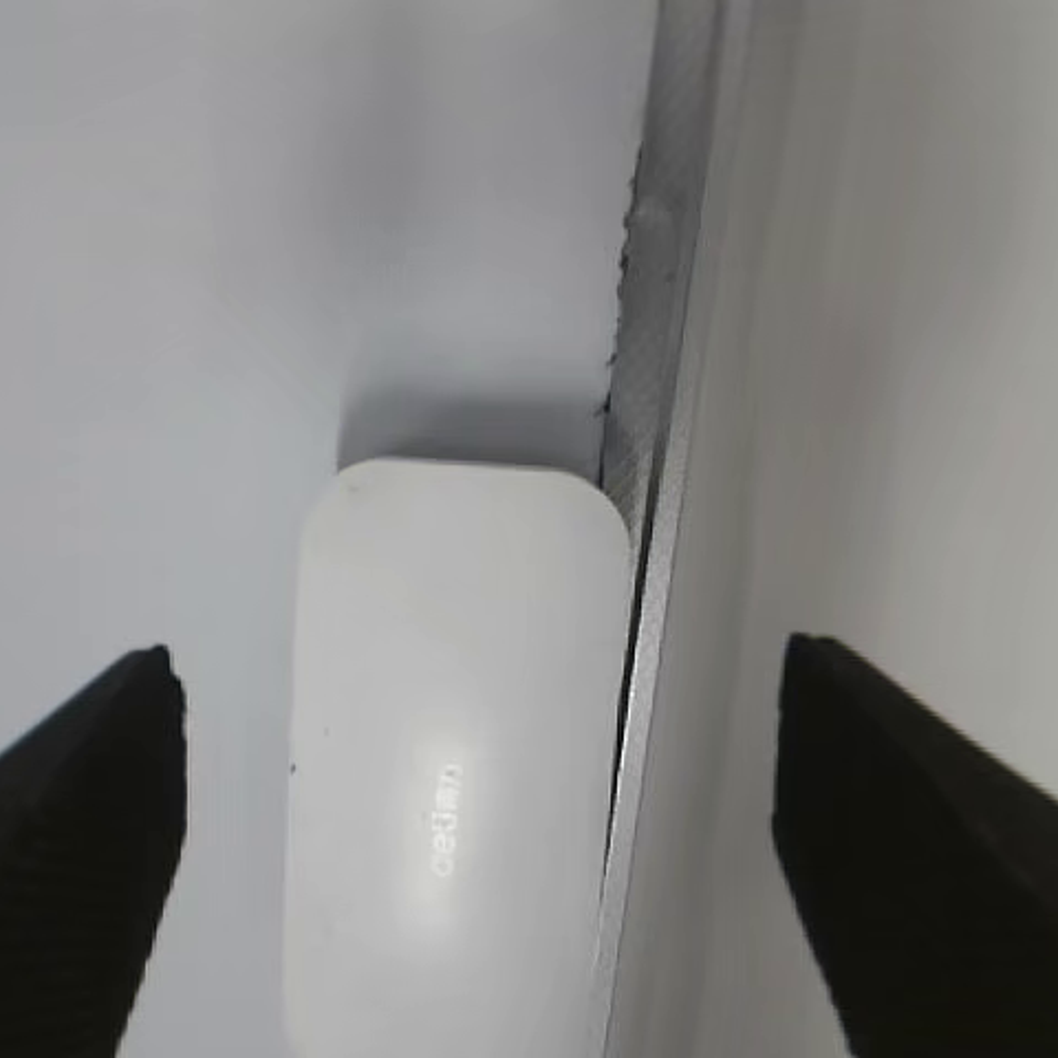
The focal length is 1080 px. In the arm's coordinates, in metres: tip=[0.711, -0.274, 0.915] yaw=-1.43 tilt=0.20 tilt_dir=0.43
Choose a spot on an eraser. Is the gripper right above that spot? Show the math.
Eraser: at (455, 772)
Where the gripper would land: (496, 489)
Offset right in the image ≈ -0.009 m
Offset up in the image ≈ -0.065 m
Image right, in the arm's axes = (cos(yaw), sin(yaw)) = (cos(-1.43), sin(-1.43)) = (0.140, -0.990)
Image up, in the arm's axes = (-sin(yaw), cos(yaw)) = (0.990, 0.140)
Move = offset right · image right + offset up · image up = -0.009 · (0.140, -0.990) + (-0.065) · (0.990, 0.140) = (-0.066, 0.000) m
Goal = tip + move = (0.711, -0.274) + (-0.066, 0.000) = (0.645, -0.274) m
Distance to move = √((-0.066)² + 0.000²) = 0.066 m
Lined up (within 0.02 m)? 0.066 ≥ 0.02, so no
